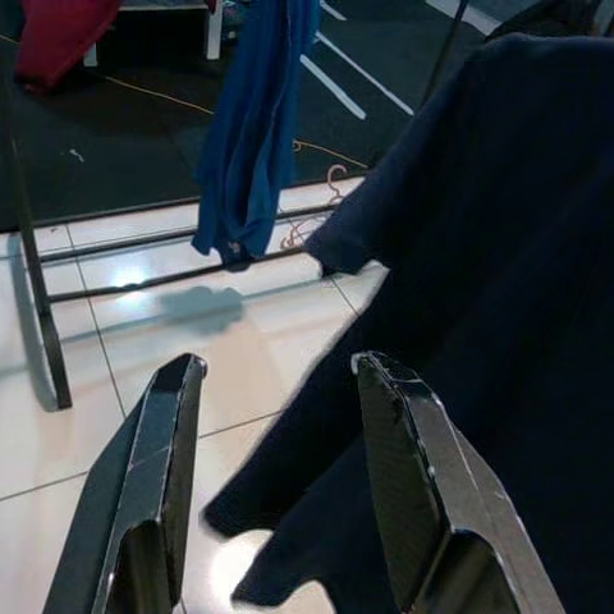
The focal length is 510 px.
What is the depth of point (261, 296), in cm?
110.7
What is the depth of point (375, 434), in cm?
9.5
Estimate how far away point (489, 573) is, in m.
0.064
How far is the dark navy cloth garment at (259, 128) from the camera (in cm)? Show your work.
Actual size ~ 13.4 cm
Endpoints: (213, 119), (294, 135)
Size in pixels = sqrt((294 - 213)**2 + (135 - 119)**2) = 83 px
Depth = focal length * actual size / size in pixels = 510 * 13.4 / 83 = 82.3 cm
